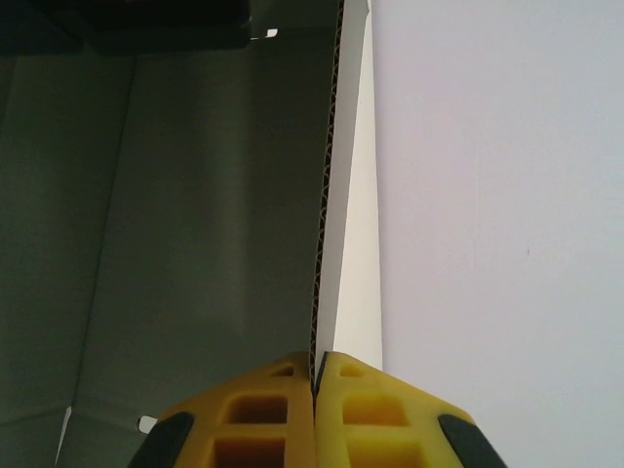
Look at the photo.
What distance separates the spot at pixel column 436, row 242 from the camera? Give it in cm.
47.3
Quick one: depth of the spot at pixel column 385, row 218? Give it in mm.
500
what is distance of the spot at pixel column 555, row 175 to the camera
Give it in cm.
40.0
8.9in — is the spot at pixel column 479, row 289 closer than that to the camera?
no
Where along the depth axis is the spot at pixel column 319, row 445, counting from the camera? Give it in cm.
5.6
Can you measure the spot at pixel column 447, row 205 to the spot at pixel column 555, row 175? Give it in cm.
11.5
